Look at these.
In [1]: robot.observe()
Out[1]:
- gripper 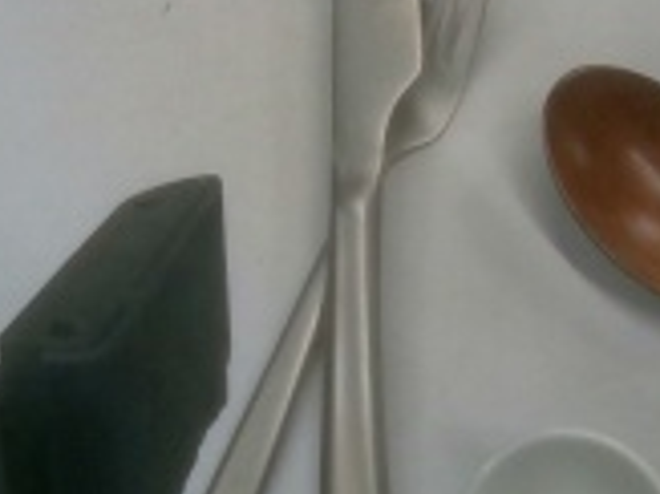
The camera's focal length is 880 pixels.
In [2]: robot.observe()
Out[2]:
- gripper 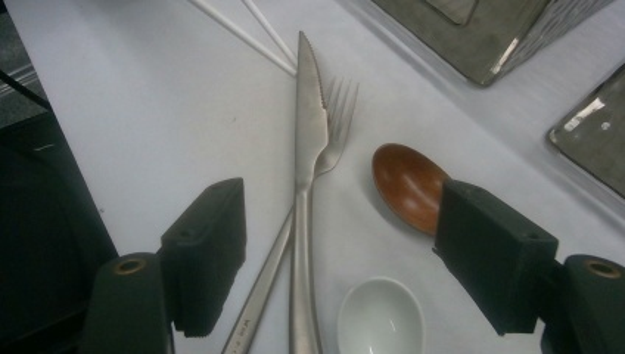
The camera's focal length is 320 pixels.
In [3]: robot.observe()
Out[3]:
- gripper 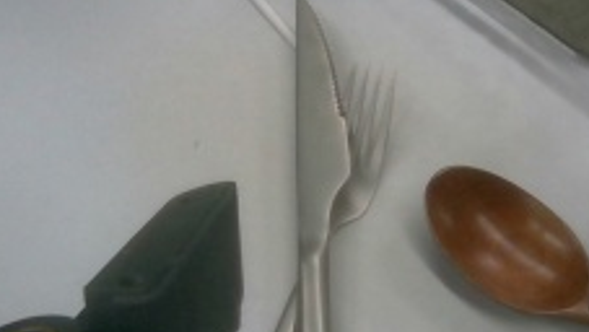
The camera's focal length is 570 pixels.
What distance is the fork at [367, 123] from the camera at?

~238 mm

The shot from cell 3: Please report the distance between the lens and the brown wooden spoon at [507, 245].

~183 mm

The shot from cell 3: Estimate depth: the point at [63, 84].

~274 mm

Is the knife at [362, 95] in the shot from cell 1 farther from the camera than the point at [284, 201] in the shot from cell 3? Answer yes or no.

no

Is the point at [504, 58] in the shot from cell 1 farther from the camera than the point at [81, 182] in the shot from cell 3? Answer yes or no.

no

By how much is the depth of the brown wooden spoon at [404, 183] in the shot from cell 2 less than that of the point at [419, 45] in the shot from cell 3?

75 mm

